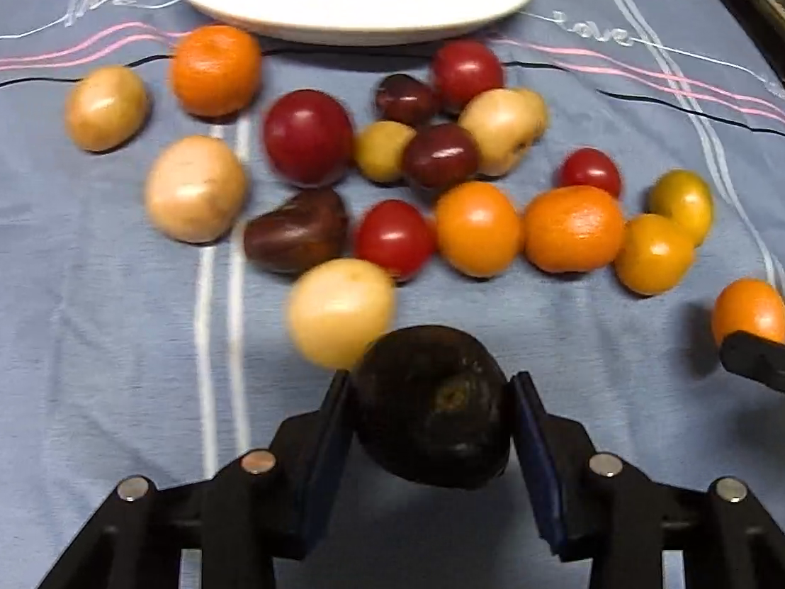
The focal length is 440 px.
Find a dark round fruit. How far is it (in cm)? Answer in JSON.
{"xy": [428, 388], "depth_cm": 10.4}
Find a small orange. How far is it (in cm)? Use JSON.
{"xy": [216, 64], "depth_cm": 16.1}
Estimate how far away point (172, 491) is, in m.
0.069
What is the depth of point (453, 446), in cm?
9.9
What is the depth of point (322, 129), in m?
0.159
